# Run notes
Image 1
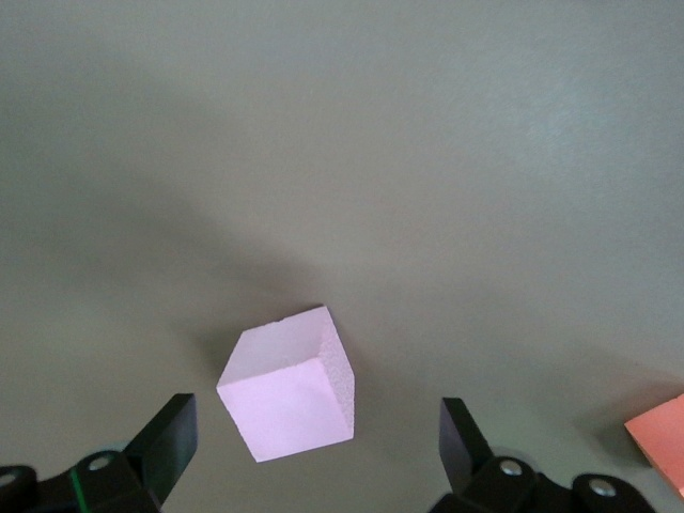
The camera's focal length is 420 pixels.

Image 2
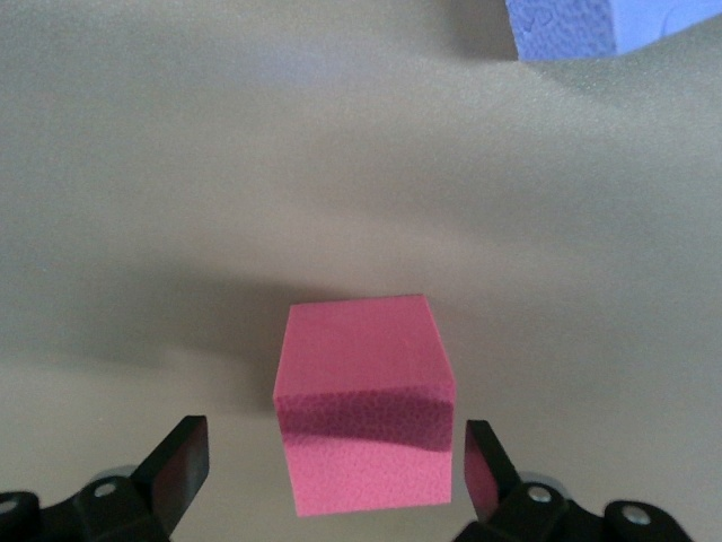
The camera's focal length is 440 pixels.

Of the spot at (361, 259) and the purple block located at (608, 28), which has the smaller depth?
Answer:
The purple block located at (608, 28).
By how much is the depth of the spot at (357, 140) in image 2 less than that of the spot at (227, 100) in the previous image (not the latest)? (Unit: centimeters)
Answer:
7.7 cm.
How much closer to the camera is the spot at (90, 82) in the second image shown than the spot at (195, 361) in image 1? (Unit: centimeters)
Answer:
15.0 cm.
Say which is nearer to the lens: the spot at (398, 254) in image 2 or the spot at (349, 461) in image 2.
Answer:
The spot at (349, 461) in image 2.
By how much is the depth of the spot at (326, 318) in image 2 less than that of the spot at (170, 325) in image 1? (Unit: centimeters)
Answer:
11.1 cm.
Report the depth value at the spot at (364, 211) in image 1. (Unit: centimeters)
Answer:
26.1 cm.
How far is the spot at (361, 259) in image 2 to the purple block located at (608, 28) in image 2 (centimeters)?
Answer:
11.2 cm.
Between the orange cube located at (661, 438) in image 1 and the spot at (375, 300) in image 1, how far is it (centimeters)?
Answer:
23.4 cm.
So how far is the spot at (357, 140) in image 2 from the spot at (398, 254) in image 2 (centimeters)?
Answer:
4.9 cm.
